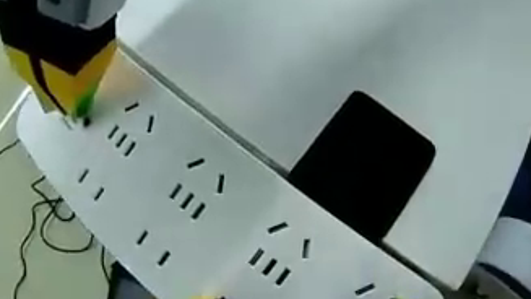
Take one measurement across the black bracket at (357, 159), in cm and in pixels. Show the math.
Actual size ≈ 5.1 cm
Opposite edges: (320, 132), (409, 198)
Size in the image = √((409 - 320)² + (198 - 132)²) = 111 px
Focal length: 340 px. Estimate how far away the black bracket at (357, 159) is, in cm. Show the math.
Distance = focal length × actual size / size in the image = 340 × 5.1 / 111 = 15.6 cm
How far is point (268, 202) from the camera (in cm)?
13.2
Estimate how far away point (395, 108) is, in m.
0.16
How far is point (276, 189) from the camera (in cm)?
13.3
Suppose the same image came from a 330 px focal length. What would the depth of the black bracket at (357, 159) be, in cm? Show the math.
Distance = focal length × actual size / size in the image = 330 × 5.1 / 111 = 15.2 cm
